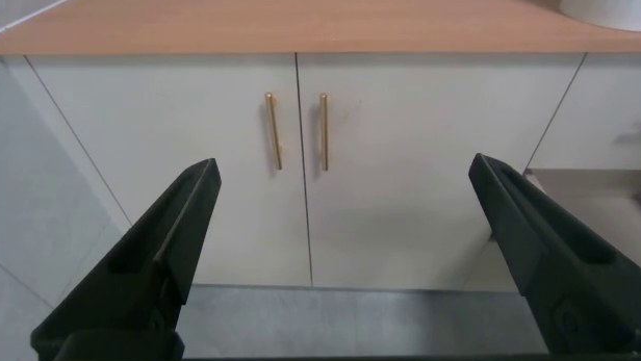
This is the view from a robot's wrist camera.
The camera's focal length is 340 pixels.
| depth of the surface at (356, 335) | 99.1 centimeters. |
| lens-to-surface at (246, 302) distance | 107.5 centimeters. |
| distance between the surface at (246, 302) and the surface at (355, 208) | 57.3 centimeters. |
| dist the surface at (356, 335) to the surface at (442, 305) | 28.8 centimeters. |
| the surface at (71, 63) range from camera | 50.9 centimeters. |
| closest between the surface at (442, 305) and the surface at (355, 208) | The surface at (355, 208). |
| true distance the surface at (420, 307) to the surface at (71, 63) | 104.6 centimeters. |
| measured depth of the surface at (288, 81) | 51.6 centimeters. |
